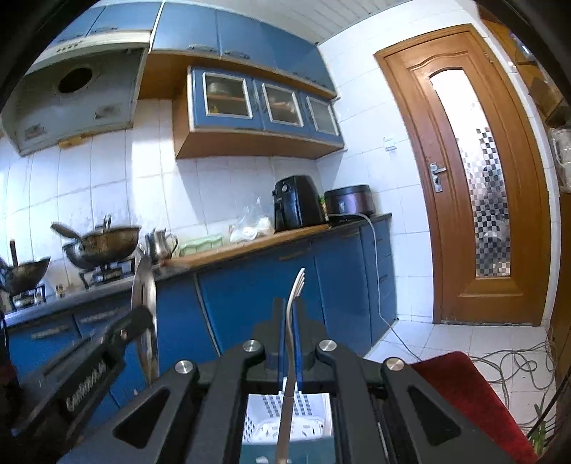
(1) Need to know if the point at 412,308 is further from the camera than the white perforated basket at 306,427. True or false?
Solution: True
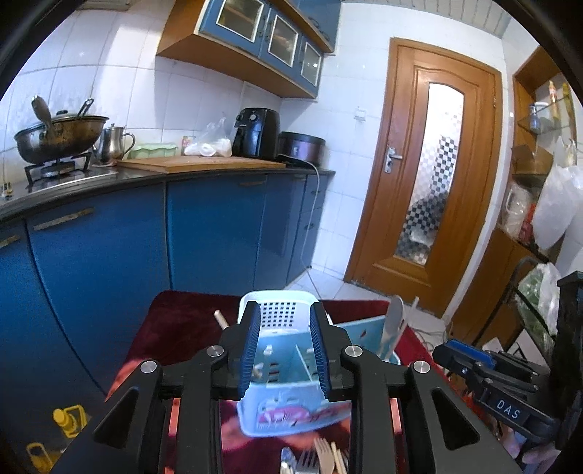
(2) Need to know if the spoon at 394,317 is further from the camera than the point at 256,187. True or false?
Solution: False
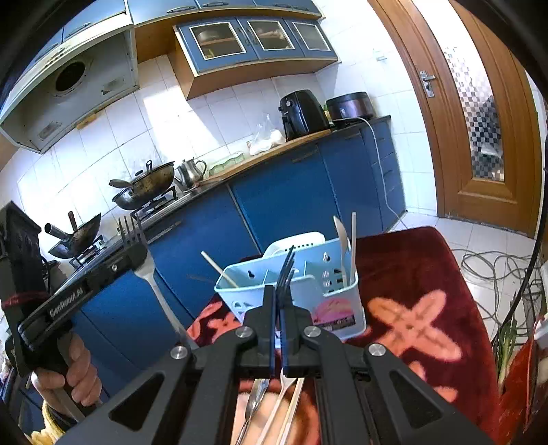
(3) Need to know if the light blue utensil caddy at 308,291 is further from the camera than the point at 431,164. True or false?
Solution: False
